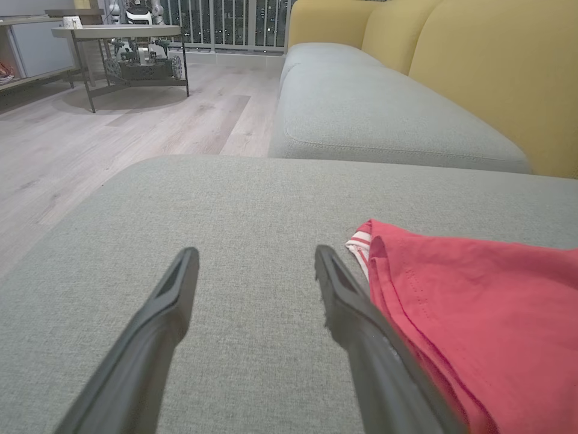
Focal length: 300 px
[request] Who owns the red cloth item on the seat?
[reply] Can't tell from the photo
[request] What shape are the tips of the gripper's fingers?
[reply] Narrow and tapered
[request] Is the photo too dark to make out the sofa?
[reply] No, it's clearly visible
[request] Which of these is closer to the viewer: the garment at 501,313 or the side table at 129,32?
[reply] garment
